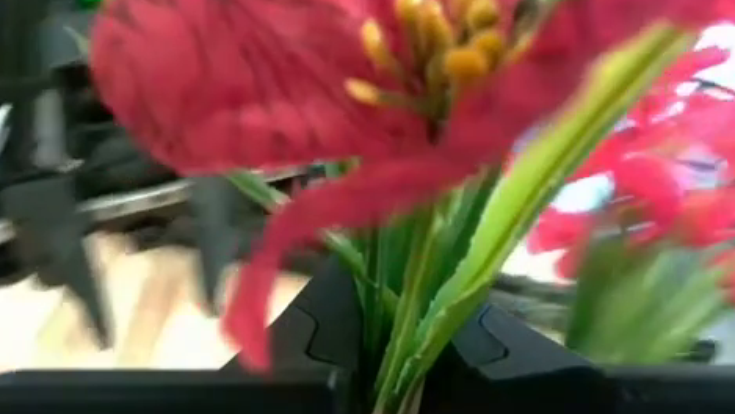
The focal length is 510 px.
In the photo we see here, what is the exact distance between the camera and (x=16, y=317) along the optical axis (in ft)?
1.235

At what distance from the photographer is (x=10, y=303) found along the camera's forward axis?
385mm

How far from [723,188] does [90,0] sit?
0.924ft

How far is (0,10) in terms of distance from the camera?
0.382 metres

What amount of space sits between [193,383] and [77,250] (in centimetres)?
20.2

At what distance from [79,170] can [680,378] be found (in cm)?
24.8

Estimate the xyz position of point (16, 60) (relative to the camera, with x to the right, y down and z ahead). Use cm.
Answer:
(-30.3, -12.6, 40.8)

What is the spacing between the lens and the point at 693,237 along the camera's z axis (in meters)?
0.158

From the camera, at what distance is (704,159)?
0.487 feet

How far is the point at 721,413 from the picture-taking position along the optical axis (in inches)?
1.42

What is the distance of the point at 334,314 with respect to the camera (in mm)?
71

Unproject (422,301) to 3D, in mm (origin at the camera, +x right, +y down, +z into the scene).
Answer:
(8, 14, 77)

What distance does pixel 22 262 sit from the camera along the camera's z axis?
215 mm

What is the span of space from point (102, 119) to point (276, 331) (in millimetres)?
213

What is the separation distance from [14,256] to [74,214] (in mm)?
38

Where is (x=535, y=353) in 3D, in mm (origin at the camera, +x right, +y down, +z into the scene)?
(20, 17, 63)

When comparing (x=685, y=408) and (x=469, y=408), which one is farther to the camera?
(x=469, y=408)

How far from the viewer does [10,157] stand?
1.445ft

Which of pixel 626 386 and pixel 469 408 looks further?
pixel 469 408

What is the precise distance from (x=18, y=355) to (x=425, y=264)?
0.387 metres
